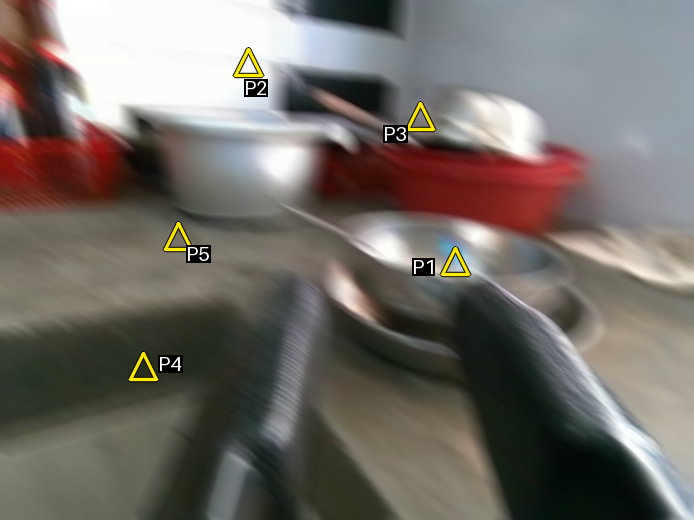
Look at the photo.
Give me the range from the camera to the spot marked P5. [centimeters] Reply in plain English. 49 centimeters or so.
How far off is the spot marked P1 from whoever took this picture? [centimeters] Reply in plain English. 33 centimeters, roughly.
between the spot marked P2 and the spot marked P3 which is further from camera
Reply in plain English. The spot marked P2, I'd say.
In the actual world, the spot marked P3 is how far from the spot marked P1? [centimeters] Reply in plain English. That's roughly 33 centimeters.
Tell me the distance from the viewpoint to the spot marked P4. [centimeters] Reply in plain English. About 34 centimeters.
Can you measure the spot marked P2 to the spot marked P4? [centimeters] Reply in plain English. Straight line: 68 centimeters.
